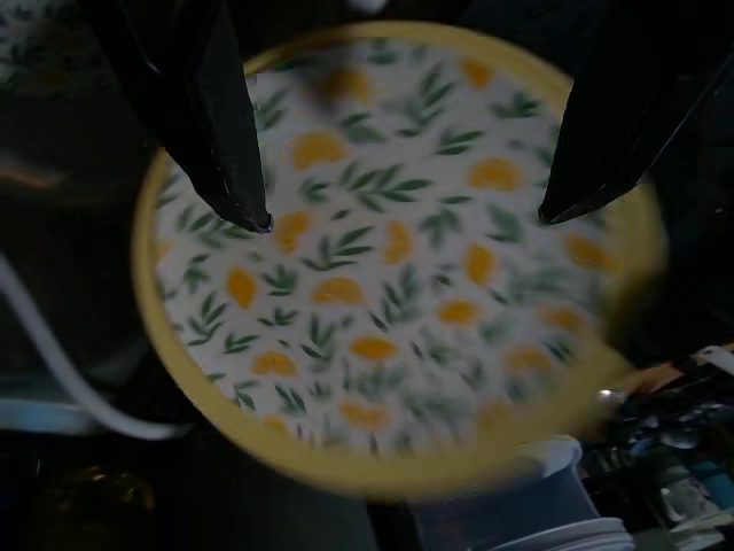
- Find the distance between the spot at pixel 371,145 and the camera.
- 18.9 cm
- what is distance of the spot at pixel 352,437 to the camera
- 17.1 cm
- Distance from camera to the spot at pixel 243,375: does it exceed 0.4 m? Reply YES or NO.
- NO
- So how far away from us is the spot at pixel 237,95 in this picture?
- 8.0 cm
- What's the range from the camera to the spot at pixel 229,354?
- 18.2 cm
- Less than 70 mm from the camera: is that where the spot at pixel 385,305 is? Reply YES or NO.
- NO
